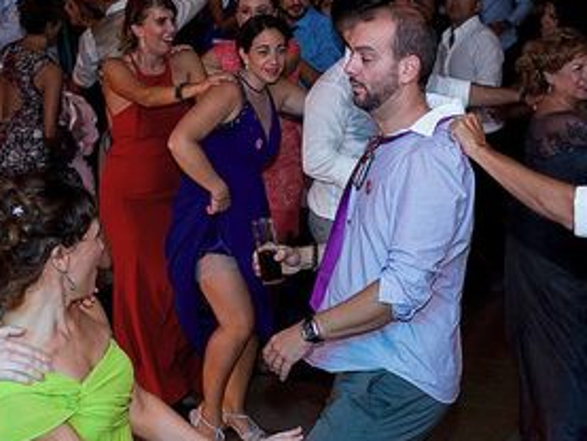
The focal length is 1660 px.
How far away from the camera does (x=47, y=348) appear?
3.09 m

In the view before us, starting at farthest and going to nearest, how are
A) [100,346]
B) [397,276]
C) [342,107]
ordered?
[342,107] > [397,276] > [100,346]

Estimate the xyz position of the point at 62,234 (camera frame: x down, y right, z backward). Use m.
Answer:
(0.03, -0.44, -3.14)

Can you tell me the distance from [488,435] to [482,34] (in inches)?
131

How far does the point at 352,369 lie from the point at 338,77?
1.92 metres

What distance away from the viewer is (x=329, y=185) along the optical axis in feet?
19.3

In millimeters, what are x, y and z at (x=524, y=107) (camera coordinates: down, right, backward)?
(-439, 897, -6500)

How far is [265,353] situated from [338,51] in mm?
4755

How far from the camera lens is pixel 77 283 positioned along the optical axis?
10.5ft

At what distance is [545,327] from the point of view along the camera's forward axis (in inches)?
235

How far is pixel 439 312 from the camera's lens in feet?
13.1

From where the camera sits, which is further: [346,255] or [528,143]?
[528,143]

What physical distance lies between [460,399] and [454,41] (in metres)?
2.99

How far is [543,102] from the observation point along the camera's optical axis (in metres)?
5.69

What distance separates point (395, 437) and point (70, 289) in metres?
1.11

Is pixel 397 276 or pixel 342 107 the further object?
pixel 342 107

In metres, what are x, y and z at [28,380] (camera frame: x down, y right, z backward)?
(0.28, -0.47, -2.94)

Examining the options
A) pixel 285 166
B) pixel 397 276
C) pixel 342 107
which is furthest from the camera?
pixel 285 166

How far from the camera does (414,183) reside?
389cm

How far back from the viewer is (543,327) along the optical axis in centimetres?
597

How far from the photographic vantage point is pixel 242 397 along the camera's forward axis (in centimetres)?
637

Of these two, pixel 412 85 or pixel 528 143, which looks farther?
pixel 528 143

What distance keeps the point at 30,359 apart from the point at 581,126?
306 centimetres
